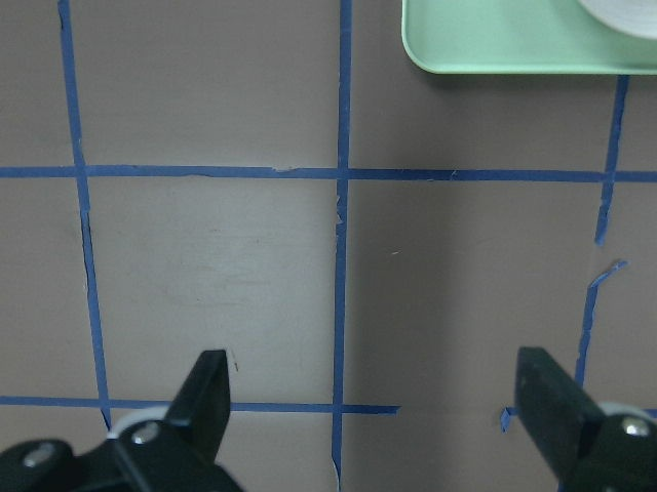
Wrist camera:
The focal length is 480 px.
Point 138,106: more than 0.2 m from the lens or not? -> yes
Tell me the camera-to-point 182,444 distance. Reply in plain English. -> Approximately 0.098 m.
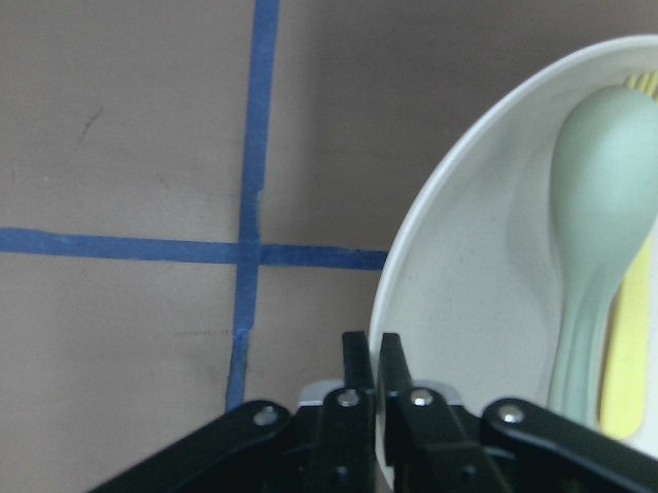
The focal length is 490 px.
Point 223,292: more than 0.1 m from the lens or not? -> yes
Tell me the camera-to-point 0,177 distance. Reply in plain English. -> Approximately 0.205 m.
